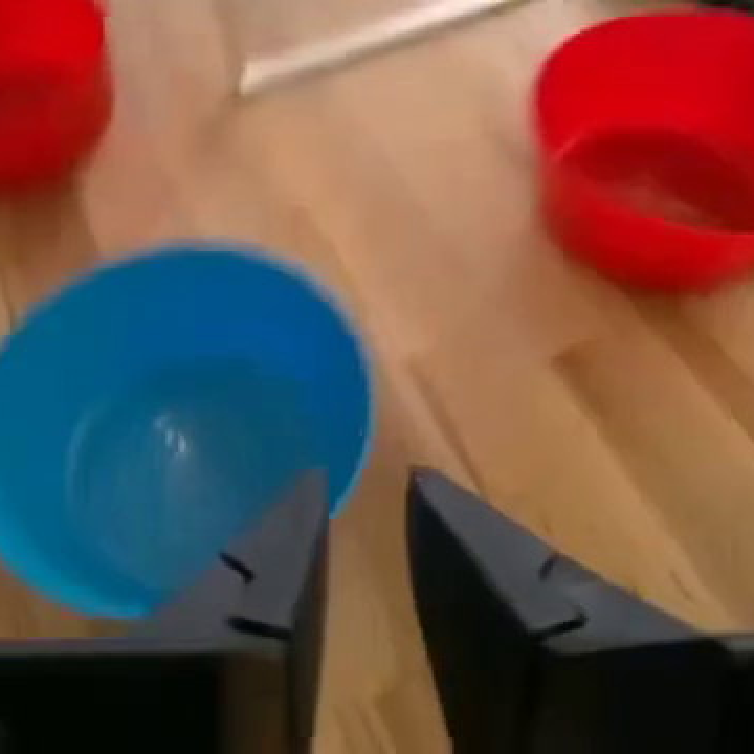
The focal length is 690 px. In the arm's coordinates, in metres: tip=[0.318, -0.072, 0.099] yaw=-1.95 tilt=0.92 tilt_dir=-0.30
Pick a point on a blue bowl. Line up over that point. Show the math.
Blue bowl: pixel (176, 384)
Where the gripper would land: (378, 635)
Gap right in the image ≈ -0.067 m
Gap up in the image ≈ 0.085 m
Image right, in the arm's axes = (cos(yaw), sin(yaw)) = (cos(-1.95), sin(-1.95)) = (-0.370, -0.929)
Image up, in the arm's axes = (-sin(yaw), cos(yaw)) = (0.929, -0.370)
Move = gap right · image right + gap up · image up = -0.067 · (-0.370, -0.929) + 0.085 · (0.929, -0.370) = (0.104, 0.031) m
Target = tip + move = (0.318, -0.072) + (0.104, 0.031) = (0.422, -0.041) m
Distance to move = √(0.104² + 0.031²) = 0.109 m
Already lined up (within 0.02 m)? 0.109 ≥ 0.02, so no
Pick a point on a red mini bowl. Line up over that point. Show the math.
Red mini bowl: pixel (717, 128)
Where the gripper would land: (378, 635)
Gap right in the image ≈ 0.149 m
Gap up in the image ≈ 0.195 m
Image right, in the arm's axes = (cos(yaw), sin(yaw)) = (cos(-1.95), sin(-1.95)) = (-0.370, -0.929)
Image up, in the arm's axes = (-sin(yaw), cos(yaw)) = (0.929, -0.370)
Move = gap right · image right + gap up · image up = 0.149 · (-0.370, -0.929) + 0.195 · (0.929, -0.370) = (0.126, -0.211) m
Target = tip + move = (0.318, -0.072) + (0.126, -0.211) = (0.444, -0.283) m
Distance to move = √(0.126² + (-0.211)²) = 0.246 m
Already lined up (within 0.02 m)? 0.246 ≥ 0.02, so no
